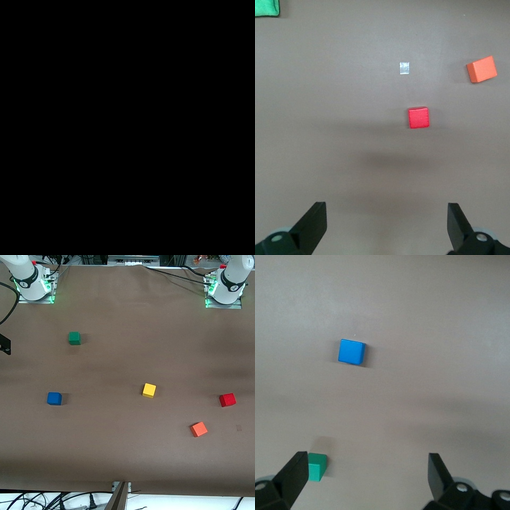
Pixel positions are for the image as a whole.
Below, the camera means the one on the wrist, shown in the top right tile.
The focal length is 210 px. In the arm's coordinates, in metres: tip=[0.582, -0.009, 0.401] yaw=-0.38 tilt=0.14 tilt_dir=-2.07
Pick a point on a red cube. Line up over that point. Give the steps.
Red cube: pixel (418, 117)
Where the gripper would land: (399, 119)
Offset right in the picture ≈ 0.052 m
Offset up in the picture ≈ 0.011 m
Picture right, in the arm's axes = (cos(yaw), sin(yaw)) = (cos(-0.38), sin(-0.38)) = (0.929, -0.371)
Picture up, in the arm's axes = (-sin(yaw), cos(yaw)) = (0.371, 0.929)
Move = offset right × picture right + offset up × picture up = 0.052 × (0.929, -0.371) + 0.011 × (0.371, 0.929) = (0.052, -0.009) m
Goal = tip + move = (0.582, -0.009) + (0.052, -0.009) = (0.634, -0.018) m
Length of the move = √(0.052² + (-0.009)²) = 0.053 m
Lined up before the move (within 0.02 m)? 0.053 ≥ 0.02, so no
